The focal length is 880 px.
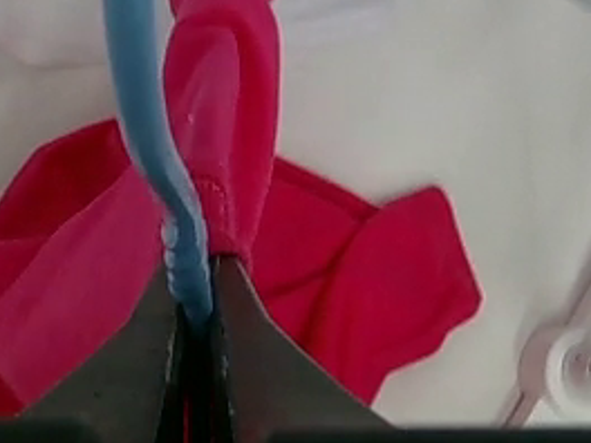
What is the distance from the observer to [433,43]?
22.88 inches

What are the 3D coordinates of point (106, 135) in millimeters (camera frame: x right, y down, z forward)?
(-107, -49, 486)

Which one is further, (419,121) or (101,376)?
(419,121)

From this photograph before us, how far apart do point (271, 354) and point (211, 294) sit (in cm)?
2.4

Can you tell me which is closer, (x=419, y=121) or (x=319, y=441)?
(x=319, y=441)

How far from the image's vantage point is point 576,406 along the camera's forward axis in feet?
1.755

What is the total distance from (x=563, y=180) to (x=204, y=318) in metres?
0.516

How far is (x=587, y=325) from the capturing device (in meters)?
0.556

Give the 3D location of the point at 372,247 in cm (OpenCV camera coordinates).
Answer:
(4.3, 1.4, 51.1)

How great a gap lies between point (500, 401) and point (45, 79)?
332mm

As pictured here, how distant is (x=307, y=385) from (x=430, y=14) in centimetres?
52.6

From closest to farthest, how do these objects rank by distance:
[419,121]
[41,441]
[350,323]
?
[41,441] < [350,323] < [419,121]

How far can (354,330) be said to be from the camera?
512 mm

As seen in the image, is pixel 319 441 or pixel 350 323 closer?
pixel 319 441

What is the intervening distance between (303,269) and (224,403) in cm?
42.2

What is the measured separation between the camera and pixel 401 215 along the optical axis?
20.65 inches

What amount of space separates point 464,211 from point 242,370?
48.4 cm

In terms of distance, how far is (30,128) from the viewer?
486 mm

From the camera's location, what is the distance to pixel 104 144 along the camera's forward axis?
1.584 ft

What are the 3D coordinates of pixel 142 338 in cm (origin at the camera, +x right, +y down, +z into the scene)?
(-1.8, 1.4, 10.2)

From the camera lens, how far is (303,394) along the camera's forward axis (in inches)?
3.46

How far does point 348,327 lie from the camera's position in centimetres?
51.0

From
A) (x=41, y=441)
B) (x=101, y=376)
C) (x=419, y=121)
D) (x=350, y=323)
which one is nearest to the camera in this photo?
(x=41, y=441)
